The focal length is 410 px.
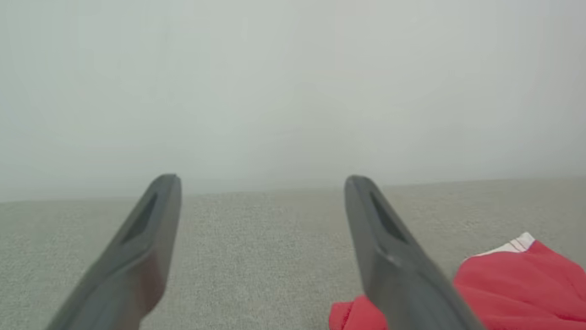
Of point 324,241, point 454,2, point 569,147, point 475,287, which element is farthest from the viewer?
point 569,147

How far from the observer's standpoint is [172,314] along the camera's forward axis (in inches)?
10.35

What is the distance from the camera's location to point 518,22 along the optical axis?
621 mm

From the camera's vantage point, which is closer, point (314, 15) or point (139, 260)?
point (139, 260)

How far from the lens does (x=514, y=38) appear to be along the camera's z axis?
0.631 metres

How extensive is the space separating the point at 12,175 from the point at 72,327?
22.55 inches

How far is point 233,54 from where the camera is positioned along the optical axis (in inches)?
20.95

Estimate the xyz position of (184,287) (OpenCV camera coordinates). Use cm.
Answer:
(-7.8, 8.8, 28.5)

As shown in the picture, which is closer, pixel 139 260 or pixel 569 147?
pixel 139 260

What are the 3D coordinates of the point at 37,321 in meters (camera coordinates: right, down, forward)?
(-0.167, 0.103, 0.247)

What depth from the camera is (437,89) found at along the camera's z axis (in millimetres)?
633

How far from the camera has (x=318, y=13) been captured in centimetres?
54.0

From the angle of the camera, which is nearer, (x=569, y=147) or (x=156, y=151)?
(x=156, y=151)

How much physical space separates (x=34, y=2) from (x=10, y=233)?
0.280m

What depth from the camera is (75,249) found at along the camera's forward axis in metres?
0.316

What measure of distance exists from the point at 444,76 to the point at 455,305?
1.987ft

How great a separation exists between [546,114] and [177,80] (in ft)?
1.942

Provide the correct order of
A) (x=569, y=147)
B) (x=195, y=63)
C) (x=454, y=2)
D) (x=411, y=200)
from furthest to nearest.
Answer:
(x=569, y=147) > (x=454, y=2) > (x=195, y=63) > (x=411, y=200)

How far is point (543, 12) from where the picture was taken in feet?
2.051

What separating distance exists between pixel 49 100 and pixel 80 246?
0.266 m

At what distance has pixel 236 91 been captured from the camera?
55.3cm

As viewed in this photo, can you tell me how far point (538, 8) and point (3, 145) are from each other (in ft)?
2.517

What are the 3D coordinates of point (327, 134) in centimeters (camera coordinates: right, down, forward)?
(4.9, -4.6, 61.6)
